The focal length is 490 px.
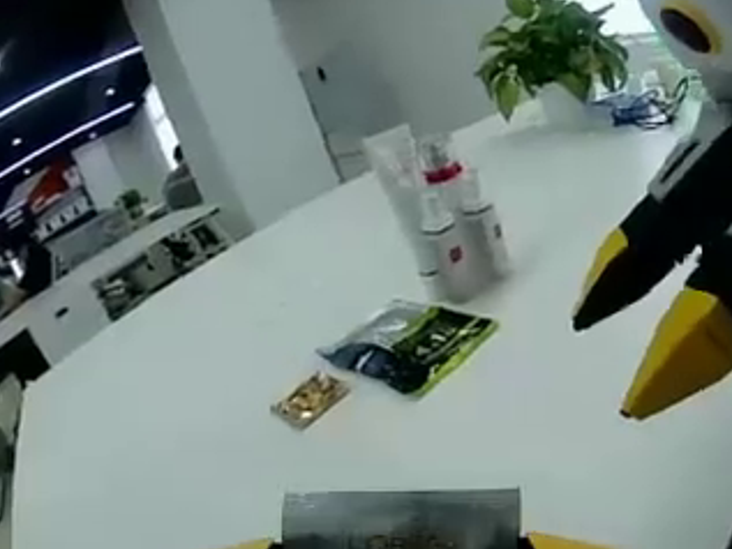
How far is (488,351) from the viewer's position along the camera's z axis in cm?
39.3

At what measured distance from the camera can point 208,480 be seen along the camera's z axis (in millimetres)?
368

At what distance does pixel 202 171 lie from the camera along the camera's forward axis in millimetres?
2899

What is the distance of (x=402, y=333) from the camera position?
473 mm

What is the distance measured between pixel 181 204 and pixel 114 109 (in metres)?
2.42

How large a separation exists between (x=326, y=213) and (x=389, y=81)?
2.35 m

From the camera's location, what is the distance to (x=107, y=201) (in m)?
5.22

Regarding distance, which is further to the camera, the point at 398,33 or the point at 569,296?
the point at 398,33

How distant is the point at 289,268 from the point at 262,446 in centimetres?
45.9

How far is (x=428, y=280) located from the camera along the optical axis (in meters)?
0.51

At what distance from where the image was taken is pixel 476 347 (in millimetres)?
404

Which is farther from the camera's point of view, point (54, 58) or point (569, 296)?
point (54, 58)

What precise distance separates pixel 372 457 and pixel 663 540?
20.5 cm

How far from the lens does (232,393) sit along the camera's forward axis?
49.4 cm

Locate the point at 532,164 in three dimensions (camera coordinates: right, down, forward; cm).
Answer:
(31.2, -21.3, 87.3)

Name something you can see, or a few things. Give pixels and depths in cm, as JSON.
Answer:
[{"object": "white counter", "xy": [185, 430], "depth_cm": 45.7}, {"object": "green-and-black packet", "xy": [419, 347], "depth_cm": 43.7}, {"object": "small golden packet", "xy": [308, 404], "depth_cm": 42.1}]

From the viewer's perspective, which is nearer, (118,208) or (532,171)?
(532,171)

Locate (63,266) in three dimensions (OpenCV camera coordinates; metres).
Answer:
(-2.250, -0.108, 3.127)
